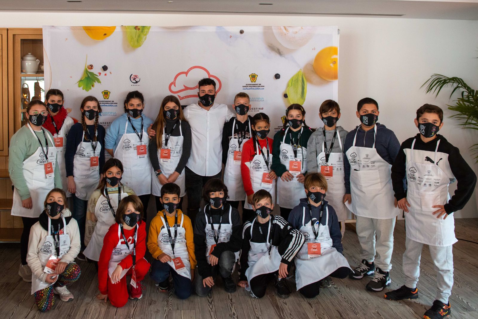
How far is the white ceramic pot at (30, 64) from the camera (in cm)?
403.5
